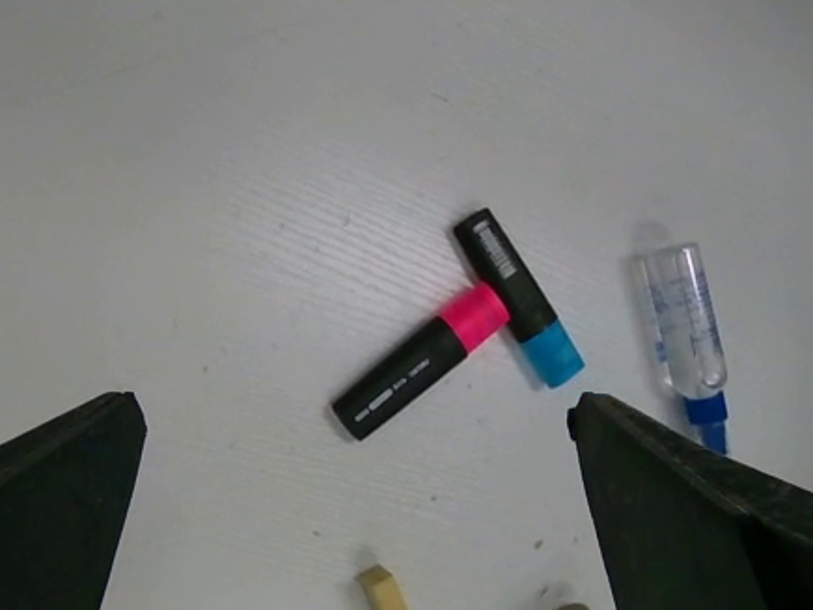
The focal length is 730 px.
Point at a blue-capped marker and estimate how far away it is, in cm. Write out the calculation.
Pixel: (489, 252)
Opposite edges: (470, 217), (567, 379)
Span in the image = √((567 - 470)² + (379 - 217)²) = 189 px
Real span ≈ 10.3 cm
Distance from the camera = focal length · real span / span in the image = 730 · 10.3 / 189 = 39.8 cm
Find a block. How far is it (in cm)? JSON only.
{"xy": [377, 584], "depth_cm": 35.5}
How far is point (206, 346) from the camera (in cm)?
35.0
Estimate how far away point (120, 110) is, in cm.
34.1
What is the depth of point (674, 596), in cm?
10.2
